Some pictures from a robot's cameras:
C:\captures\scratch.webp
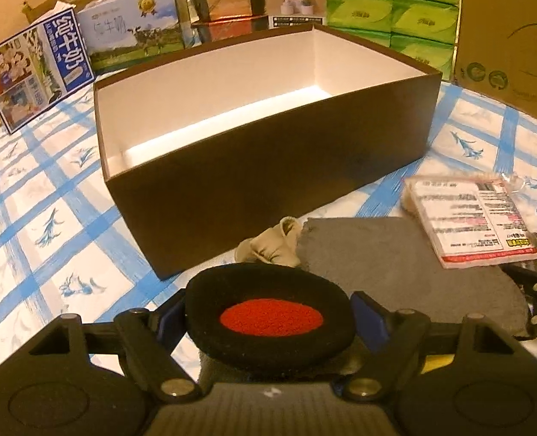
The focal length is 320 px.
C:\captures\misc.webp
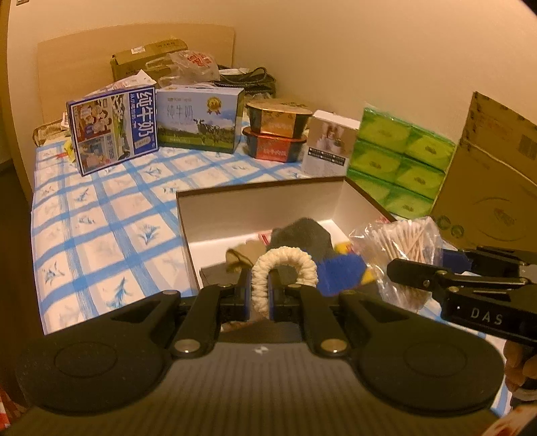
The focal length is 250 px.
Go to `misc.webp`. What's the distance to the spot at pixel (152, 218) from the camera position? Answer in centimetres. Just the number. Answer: 49.3
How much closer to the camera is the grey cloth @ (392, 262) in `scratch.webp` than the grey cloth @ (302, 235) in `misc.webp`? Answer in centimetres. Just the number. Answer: 16.4
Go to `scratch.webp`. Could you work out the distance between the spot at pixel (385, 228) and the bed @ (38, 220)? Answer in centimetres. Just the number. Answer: 40.9
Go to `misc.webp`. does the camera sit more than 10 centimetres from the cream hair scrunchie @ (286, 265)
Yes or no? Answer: Yes.
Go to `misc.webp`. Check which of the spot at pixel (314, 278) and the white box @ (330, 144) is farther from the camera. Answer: white box @ (330, 144)
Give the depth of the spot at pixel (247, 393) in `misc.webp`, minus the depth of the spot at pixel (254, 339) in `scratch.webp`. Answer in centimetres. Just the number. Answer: -7.5
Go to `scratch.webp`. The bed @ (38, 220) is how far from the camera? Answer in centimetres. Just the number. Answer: 34.1
